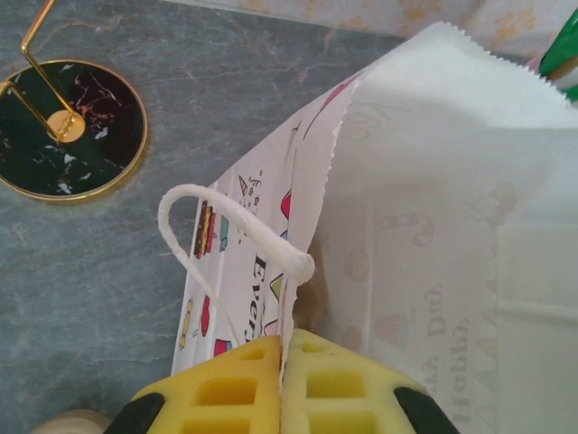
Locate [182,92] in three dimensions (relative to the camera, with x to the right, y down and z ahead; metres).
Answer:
(-0.118, -0.145, 0.410)

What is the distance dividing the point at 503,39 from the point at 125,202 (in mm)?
565

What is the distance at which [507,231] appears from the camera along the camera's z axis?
0.195 metres

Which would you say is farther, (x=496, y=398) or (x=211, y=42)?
(x=211, y=42)

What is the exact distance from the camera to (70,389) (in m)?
0.319

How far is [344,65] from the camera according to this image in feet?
1.520

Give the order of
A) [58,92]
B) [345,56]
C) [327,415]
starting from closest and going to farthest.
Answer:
[327,415]
[58,92]
[345,56]

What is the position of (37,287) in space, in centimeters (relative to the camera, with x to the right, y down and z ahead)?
(-23.4, 6.6, 33.3)

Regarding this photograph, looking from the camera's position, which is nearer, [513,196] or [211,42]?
[513,196]

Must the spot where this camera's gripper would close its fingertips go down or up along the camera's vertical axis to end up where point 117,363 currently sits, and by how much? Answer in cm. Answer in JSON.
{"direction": "down", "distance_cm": 10.2}

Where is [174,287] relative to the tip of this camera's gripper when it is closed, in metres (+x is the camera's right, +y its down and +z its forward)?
(-0.112, 0.035, 0.263)

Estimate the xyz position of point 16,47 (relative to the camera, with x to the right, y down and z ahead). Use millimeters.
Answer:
(-293, -186, 385)

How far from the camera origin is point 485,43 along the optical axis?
1.717 ft

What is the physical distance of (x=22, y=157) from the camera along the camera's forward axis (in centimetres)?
34.0

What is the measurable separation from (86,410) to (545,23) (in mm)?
719

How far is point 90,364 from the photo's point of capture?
1.070 ft

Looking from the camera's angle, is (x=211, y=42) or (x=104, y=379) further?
(x=211, y=42)

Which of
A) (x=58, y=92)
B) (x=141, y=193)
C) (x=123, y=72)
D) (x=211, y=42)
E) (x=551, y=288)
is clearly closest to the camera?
(x=551, y=288)

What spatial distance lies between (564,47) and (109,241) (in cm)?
43.6

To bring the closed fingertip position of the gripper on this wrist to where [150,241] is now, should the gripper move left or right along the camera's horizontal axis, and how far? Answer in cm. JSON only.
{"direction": "left", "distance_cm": 13.9}

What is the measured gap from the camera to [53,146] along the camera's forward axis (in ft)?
1.140

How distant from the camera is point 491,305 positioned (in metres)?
0.197

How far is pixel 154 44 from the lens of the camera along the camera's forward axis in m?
0.418

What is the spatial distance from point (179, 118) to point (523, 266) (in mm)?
354

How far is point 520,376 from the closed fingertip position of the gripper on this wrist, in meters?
0.156

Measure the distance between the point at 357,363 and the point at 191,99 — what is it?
39.6 cm

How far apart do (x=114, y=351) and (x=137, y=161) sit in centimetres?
19.2
